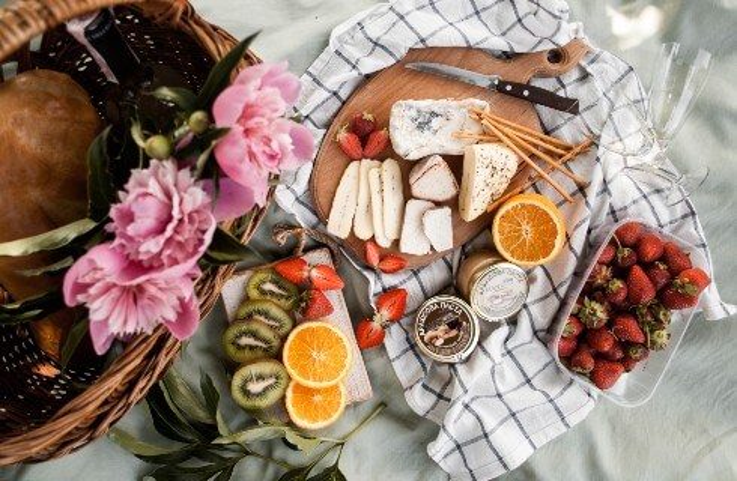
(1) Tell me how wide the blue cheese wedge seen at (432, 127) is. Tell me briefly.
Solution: roughly 0.05 m
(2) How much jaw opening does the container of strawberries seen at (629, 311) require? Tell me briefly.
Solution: Probably around 0.12 m.
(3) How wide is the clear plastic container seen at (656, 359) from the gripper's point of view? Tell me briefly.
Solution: Roughly 0.13 m.
